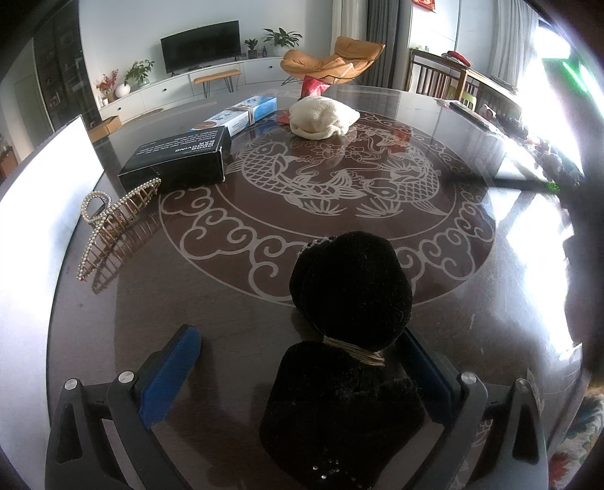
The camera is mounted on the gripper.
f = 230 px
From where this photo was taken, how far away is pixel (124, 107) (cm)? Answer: ~167.0 cm
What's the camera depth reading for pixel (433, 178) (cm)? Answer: ~20.2 cm
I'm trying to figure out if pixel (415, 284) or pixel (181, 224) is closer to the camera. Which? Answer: Pixel (415, 284)
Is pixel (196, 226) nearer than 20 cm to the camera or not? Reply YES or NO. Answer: YES
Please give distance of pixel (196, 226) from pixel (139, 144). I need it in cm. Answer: ~25.5 cm
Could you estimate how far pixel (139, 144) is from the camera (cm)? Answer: ~26.9 cm
